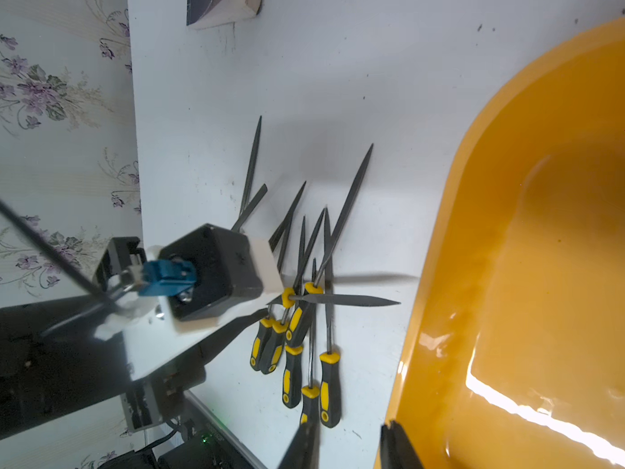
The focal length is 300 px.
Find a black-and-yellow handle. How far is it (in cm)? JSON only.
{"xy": [330, 385], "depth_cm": 26.0}
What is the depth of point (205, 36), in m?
0.34
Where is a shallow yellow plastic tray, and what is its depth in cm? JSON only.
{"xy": [582, 402], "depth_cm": 15.5}
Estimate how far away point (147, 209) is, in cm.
50.6
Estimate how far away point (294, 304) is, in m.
0.27
